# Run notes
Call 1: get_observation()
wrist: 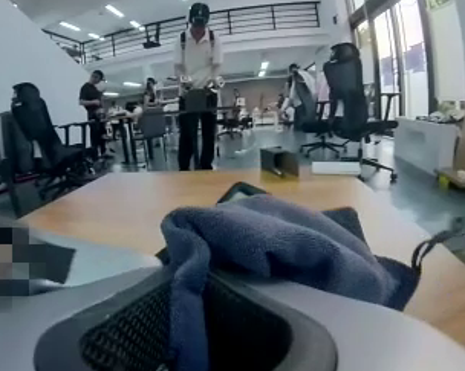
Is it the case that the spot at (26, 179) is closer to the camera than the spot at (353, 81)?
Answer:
No
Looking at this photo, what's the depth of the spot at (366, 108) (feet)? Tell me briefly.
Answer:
Roughly 6.0 feet from the viewpoint.
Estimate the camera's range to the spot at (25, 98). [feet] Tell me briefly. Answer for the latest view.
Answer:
Approximately 4.2 feet.
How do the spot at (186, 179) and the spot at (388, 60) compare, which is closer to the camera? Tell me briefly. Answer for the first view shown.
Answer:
The spot at (186, 179), by the look of it.
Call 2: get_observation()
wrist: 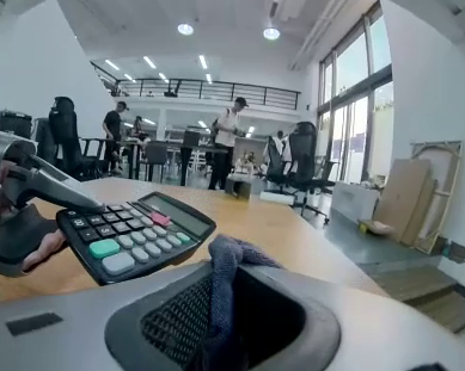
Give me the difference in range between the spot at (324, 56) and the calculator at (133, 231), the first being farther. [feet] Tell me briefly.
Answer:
Around 14.8 feet deeper.
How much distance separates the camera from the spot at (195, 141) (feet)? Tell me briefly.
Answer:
I'd say 5.7 feet.
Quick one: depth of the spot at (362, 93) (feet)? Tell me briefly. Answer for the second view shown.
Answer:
I'd estimate 10.1 feet.
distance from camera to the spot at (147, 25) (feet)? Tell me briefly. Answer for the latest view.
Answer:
I'd say 14.5 feet.
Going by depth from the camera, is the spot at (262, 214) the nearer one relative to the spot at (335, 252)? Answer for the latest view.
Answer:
No
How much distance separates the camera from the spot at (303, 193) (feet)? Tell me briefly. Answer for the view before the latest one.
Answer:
Close to 2.1 feet.
